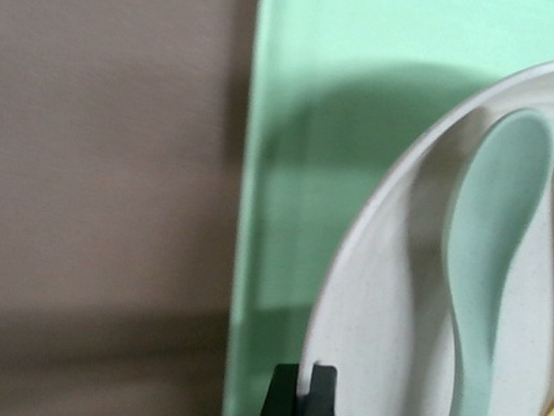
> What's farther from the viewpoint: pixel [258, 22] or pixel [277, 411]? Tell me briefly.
Between pixel [258, 22] and pixel [277, 411], the one lying at greater depth is pixel [258, 22].
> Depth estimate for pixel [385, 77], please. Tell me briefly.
Pixel [385, 77] appears at a camera distance of 187 mm.
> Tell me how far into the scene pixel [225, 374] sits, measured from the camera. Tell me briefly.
The camera sees pixel [225, 374] at a depth of 191 mm.
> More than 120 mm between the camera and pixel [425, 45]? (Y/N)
Y
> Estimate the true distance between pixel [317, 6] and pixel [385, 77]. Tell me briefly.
The Euclidean distance from pixel [317, 6] to pixel [385, 77] measures 34 mm.
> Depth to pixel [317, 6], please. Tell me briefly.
Measured from the camera, pixel [317, 6] is 175 mm away.
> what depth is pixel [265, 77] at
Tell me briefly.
The z-distance from the camera to pixel [265, 77] is 174 mm.
